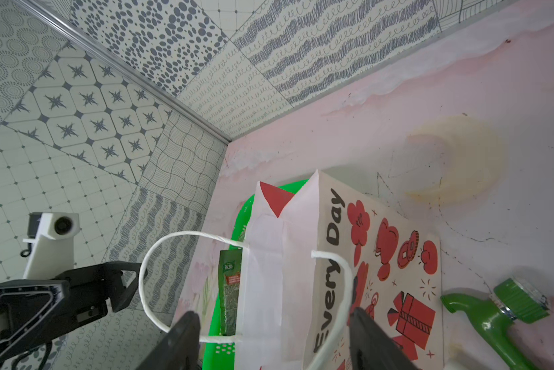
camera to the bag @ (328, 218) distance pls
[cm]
17.4 cm.
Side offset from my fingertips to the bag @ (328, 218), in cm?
Right: 4.3 cm.
